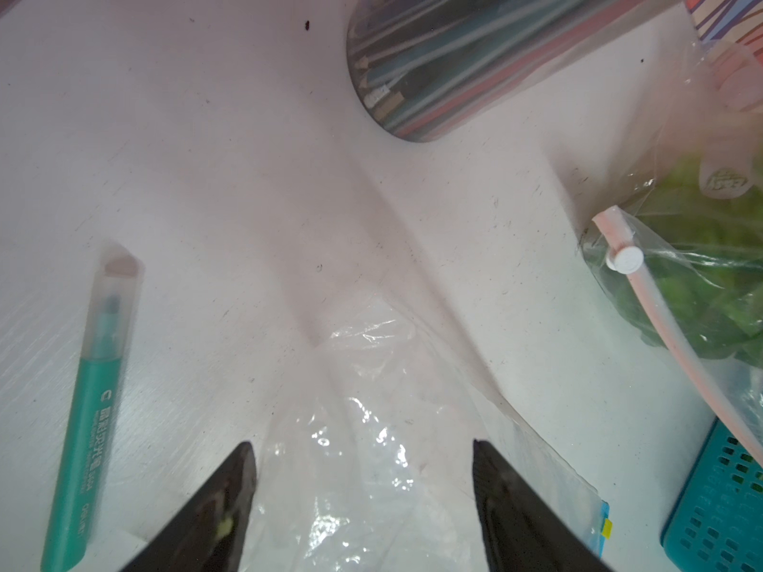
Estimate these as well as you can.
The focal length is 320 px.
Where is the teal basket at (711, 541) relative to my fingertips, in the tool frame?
Right by 319 millimeters, down by 243 millimeters and forward by 97 millimeters.
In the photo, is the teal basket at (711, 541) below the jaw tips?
Yes.
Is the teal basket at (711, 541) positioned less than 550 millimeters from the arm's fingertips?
Yes.
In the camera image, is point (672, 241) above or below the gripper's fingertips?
Above.
